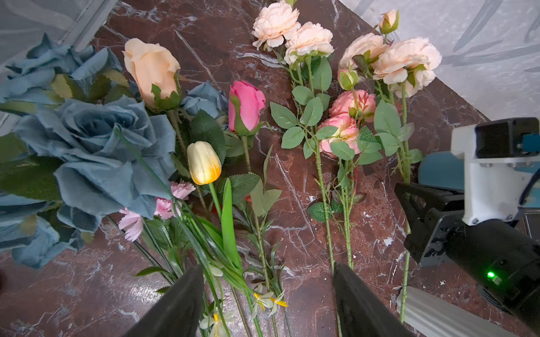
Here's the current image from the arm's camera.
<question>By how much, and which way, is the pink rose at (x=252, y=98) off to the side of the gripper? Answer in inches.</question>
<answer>left: 0.7 inches</answer>
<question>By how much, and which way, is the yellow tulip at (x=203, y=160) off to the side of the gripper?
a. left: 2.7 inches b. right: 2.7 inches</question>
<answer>a.</answer>
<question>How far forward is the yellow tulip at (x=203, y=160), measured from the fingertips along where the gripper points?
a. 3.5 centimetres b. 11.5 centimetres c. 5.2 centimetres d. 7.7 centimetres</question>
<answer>b.</answer>
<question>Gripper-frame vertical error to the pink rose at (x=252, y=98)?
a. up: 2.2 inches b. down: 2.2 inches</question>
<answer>a.</answer>
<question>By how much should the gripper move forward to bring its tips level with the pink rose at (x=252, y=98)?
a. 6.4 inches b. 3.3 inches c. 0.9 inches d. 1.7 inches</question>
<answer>a.</answer>
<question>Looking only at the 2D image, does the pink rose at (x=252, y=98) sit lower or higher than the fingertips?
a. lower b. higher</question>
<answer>b.</answer>
